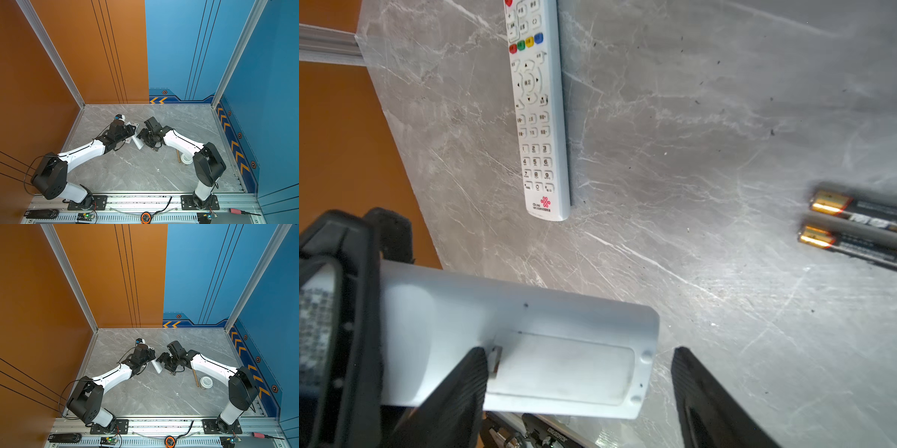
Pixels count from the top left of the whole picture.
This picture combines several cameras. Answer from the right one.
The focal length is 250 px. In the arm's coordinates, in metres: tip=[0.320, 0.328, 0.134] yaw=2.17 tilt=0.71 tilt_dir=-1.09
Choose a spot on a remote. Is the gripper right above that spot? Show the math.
Remote: at (546, 348)
Going straight down, the gripper lands at: (605, 334)
Gap right in the picture ≈ -0.015 m
Gap up in the picture ≈ -0.001 m
Picture right, in the arm's axes = (cos(yaw), sin(yaw)) = (cos(2.17), sin(2.17)) = (-0.564, 0.826)
Picture up, in the arm's axes = (-sin(yaw), cos(yaw)) = (-0.826, -0.564)
Move = gap right × picture right + gap up × picture up = -0.015 × (-0.564, 0.826) + (-0.001) × (-0.826, -0.564) = (0.009, -0.012) m
Goal = tip + move = (0.320, 0.328) + (0.009, -0.012) = (0.329, 0.316) m
Distance to move = √(0.009² + (-0.012)²) = 0.015 m
Lined up (within 0.02 m)? 0.015 < 0.02, so yes
